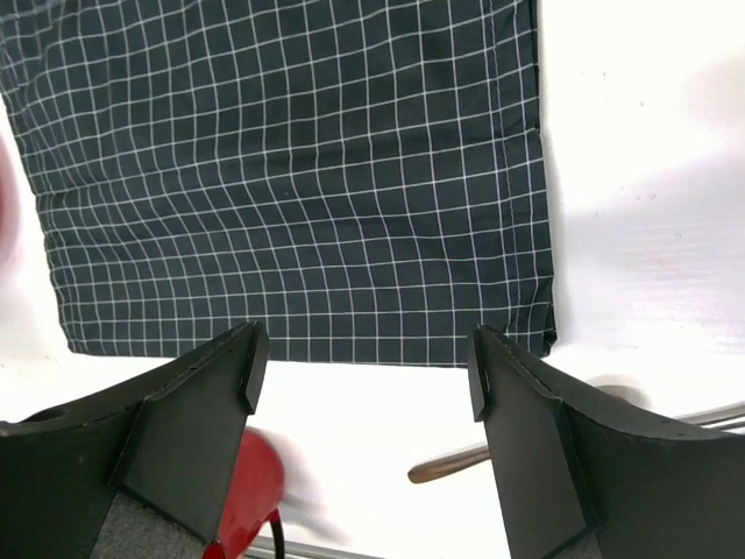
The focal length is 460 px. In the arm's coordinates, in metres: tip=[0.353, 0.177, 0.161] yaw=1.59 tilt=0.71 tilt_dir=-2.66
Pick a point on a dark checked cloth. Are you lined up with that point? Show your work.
Dark checked cloth: pixel (317, 169)
Where the gripper would land if it went straight down: (457, 255)
Offset right in the picture ≈ -0.089 m
Offset up in the picture ≈ 0.050 m
Picture right, in the arm's axes = (cos(yaw), sin(yaw)) = (cos(1.59), sin(1.59)) = (-0.019, 1.000)
Picture up, in the arm's axes = (-sin(yaw), cos(yaw)) = (-1.000, -0.019)
Move = offset right × picture right + offset up × picture up = -0.089 × (-0.019, 1.000) + 0.050 × (-1.000, -0.019) = (-0.048, -0.090) m
Goal = tip + move = (0.353, 0.177) + (-0.048, -0.090) = (0.305, 0.087) m
Distance to move = √((-0.048)² + (-0.090)²) = 0.102 m
Lined up (within 0.02 m)? 0.102 ≥ 0.02, so no
